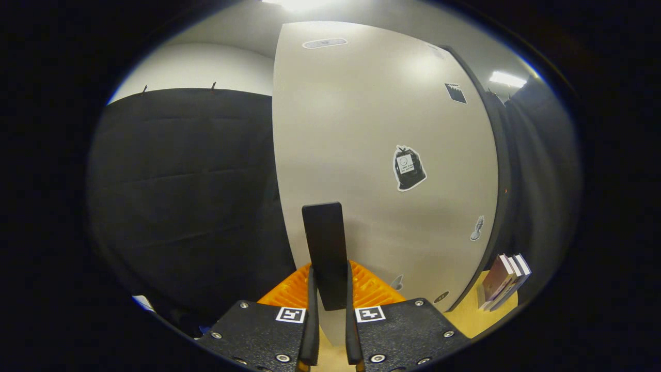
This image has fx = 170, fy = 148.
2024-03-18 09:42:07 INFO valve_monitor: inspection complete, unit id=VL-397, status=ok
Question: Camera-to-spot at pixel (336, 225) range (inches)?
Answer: 5.0 inches

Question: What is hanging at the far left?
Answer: A black curtain

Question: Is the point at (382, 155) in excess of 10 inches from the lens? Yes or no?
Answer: no

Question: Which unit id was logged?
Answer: VL-397

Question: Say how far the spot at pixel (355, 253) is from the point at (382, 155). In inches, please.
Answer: 4.7 inches

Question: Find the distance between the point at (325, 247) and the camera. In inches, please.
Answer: 5.0 inches

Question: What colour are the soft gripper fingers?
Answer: Orange

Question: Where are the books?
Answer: The books are standing on a light wooden surface at the right.

